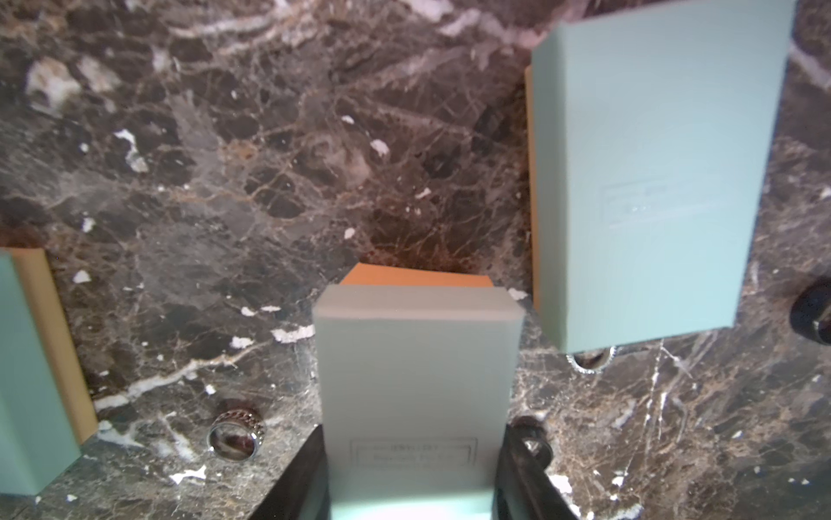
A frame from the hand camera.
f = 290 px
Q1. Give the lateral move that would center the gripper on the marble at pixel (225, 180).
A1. 6.3 centimeters to the left.

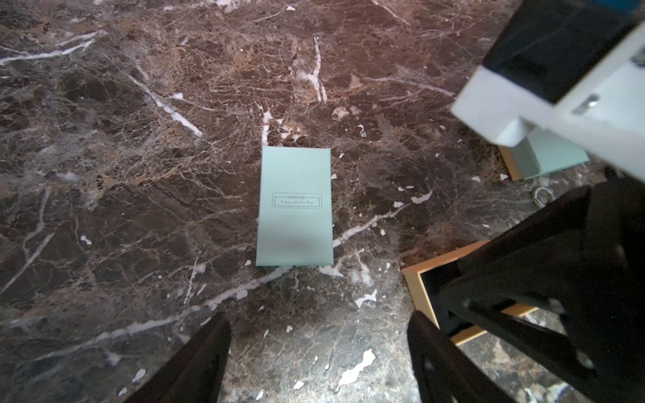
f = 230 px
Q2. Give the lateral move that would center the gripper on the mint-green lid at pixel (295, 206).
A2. 1.5 centimeters to the left.

